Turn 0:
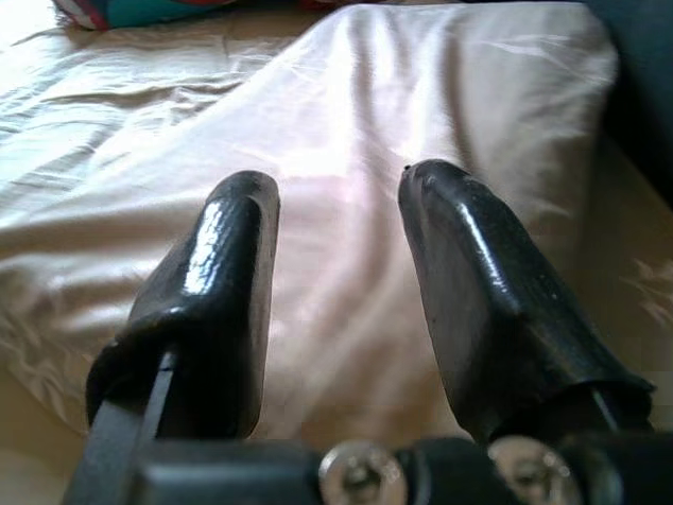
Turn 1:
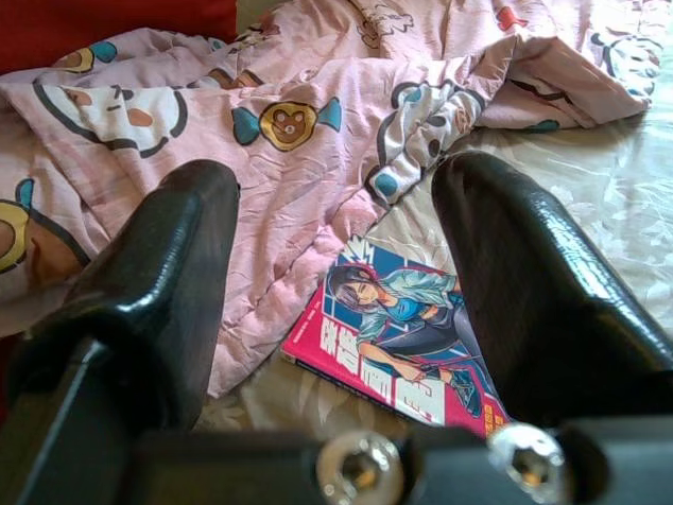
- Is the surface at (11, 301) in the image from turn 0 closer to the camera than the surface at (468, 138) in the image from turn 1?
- yes
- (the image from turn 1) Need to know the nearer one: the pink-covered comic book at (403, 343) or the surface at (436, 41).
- the pink-covered comic book at (403, 343)
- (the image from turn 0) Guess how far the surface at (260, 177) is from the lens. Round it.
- 9 centimetres
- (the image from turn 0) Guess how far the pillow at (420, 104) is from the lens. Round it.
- 35 centimetres
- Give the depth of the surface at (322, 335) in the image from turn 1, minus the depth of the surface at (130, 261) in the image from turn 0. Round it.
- 15 centimetres
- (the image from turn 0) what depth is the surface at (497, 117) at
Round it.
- 33 centimetres
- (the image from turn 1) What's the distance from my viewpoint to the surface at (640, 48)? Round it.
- 71 centimetres
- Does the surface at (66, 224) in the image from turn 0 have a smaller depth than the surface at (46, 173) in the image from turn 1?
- yes
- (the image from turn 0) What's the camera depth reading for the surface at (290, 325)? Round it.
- 20 centimetres
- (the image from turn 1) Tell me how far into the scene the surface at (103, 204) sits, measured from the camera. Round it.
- 44 centimetres
